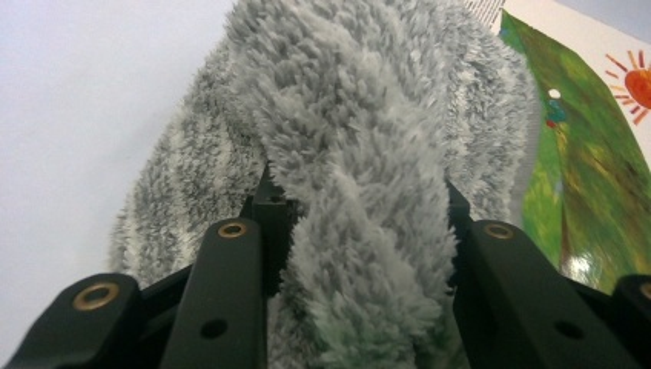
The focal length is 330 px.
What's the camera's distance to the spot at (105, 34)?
Roughly 16.3 centimeters.
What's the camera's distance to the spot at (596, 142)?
Roughly 14.5 centimeters.
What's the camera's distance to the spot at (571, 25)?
Roughly 17.1 centimeters.
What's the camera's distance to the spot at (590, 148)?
Roughly 14.4 centimeters.
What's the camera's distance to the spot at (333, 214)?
Roughly 7.3 centimeters.
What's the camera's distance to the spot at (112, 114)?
Roughly 14.9 centimeters.
